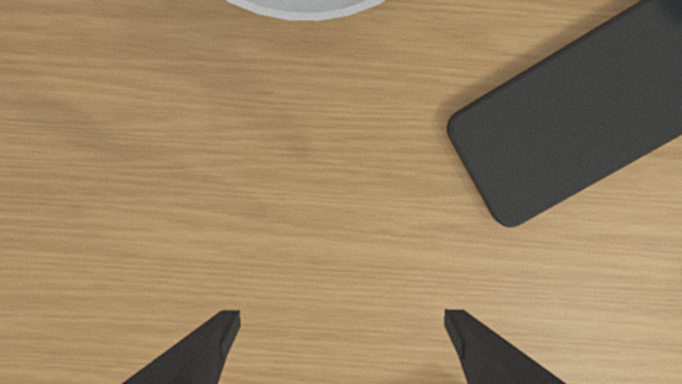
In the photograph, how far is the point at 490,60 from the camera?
20.4 cm

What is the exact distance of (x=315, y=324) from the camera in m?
0.23

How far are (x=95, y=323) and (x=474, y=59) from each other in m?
0.26

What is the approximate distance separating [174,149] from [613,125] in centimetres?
22.7

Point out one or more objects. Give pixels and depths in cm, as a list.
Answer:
- phone (575, 114): 20.1 cm

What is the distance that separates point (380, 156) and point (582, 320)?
0.15m

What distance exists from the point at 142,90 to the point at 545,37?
0.21 meters

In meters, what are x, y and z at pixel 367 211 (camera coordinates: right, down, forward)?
(0.014, 0.011, 0.220)

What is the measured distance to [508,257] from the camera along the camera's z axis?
22.6 centimetres

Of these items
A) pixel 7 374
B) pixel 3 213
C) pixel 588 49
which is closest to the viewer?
pixel 588 49

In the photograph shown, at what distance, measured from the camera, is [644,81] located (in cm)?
19.8

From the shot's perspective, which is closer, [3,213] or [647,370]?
[3,213]

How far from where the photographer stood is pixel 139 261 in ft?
0.74

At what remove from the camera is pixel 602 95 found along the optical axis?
0.20 metres

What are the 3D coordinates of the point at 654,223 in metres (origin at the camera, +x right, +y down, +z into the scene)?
(0.174, 0.017, 0.222)

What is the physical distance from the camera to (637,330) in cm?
23.6

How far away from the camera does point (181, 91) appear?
206mm

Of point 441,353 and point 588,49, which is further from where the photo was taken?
point 441,353
